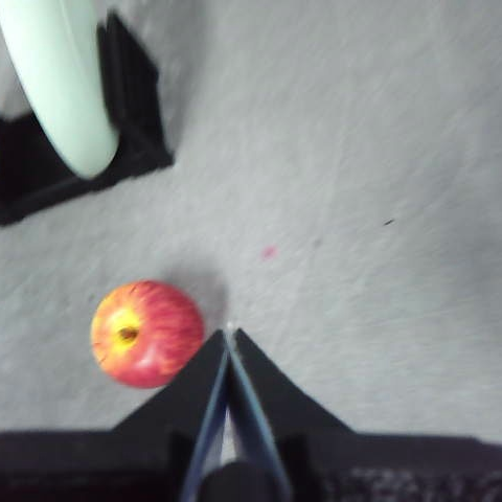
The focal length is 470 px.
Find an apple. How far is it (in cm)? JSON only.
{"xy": [146, 329], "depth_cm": 30.1}
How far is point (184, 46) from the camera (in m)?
0.47
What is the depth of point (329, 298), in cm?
33.2
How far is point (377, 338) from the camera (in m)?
0.31
